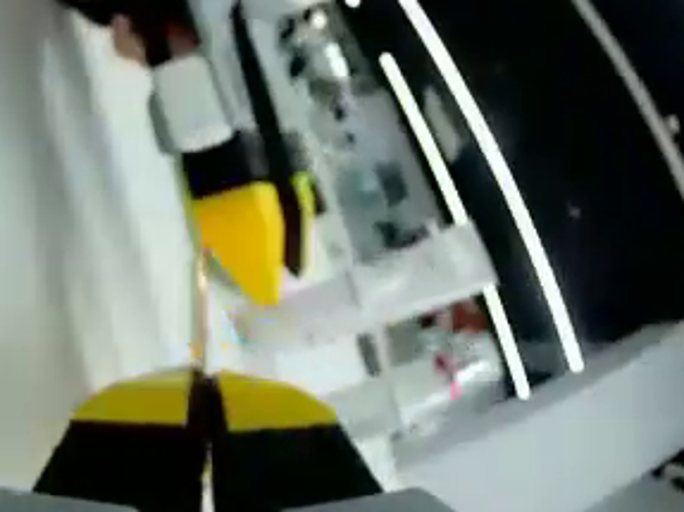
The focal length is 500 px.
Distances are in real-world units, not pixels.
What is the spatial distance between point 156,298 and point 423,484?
2750 millimetres

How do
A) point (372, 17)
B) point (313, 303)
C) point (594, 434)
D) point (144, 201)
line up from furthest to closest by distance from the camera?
point (372, 17)
point (594, 434)
point (313, 303)
point (144, 201)

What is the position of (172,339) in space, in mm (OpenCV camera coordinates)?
(-82, 44, 243)

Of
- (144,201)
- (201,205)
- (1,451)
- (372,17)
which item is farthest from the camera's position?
(372,17)

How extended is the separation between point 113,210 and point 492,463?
2828 mm

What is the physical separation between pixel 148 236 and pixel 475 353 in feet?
0.867

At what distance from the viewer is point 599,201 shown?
11.852ft

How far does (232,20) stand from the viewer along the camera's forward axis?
0.663 feet

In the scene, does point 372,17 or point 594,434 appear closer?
point 594,434

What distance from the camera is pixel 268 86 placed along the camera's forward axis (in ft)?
0.701

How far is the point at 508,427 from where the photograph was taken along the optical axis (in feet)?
8.611

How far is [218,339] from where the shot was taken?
1.010 feet

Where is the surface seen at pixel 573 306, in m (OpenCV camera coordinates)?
(2.247, 0.565, 4.540)

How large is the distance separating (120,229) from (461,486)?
2.821 m

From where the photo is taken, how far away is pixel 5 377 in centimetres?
11.9

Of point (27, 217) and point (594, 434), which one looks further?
point (594, 434)

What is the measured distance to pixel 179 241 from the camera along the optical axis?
297 millimetres

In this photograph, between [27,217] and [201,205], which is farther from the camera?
[201,205]

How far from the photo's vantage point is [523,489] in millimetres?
2533

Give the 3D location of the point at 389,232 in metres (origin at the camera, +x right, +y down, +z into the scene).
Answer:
(0.502, -0.238, 5.337)

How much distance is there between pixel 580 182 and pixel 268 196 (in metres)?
4.120

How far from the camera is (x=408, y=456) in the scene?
9.264 ft

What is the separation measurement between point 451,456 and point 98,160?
277.9 cm
